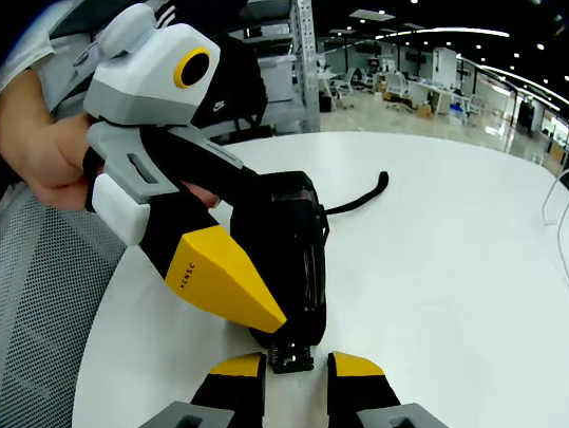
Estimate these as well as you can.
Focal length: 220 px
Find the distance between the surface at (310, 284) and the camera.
10.2 cm
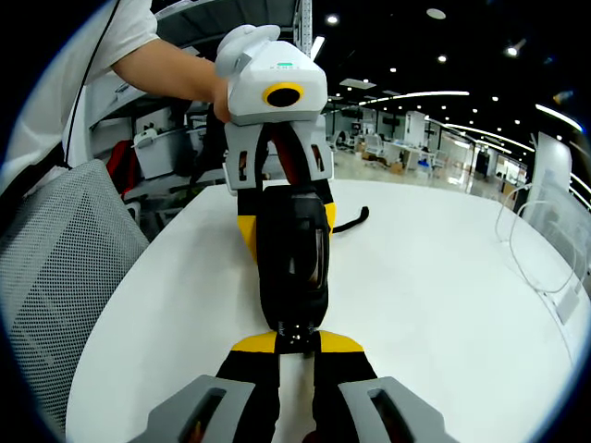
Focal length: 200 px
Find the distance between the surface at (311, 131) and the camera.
16.3 cm
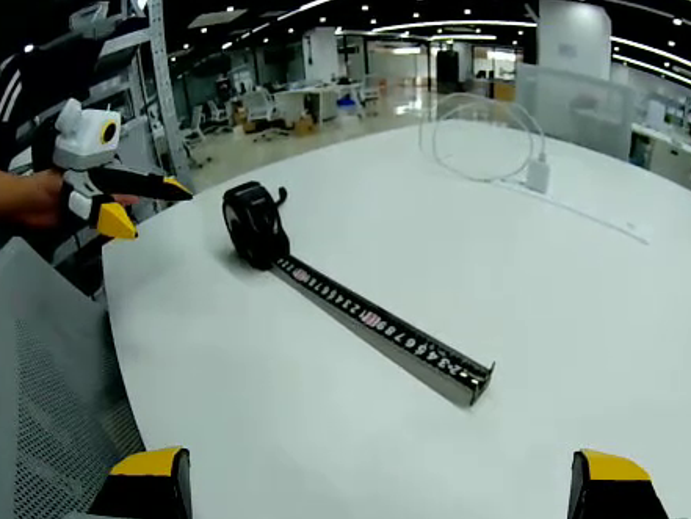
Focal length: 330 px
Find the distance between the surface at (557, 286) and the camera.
26.9 cm
